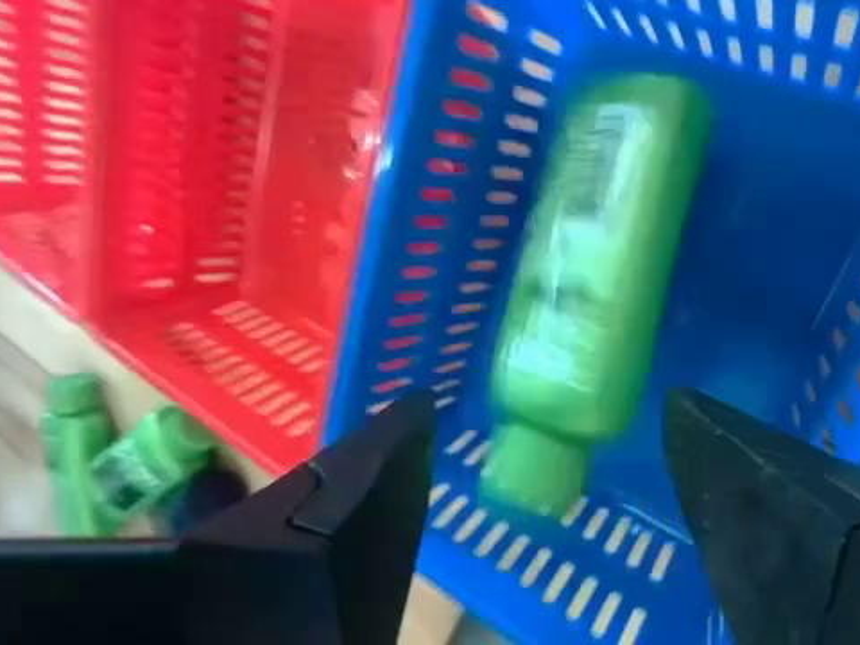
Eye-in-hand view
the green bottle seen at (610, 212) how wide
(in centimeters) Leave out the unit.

3.6

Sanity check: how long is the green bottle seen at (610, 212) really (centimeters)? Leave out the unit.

10.5

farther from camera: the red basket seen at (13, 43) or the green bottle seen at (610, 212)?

red basket

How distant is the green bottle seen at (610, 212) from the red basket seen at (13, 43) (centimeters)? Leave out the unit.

26.8

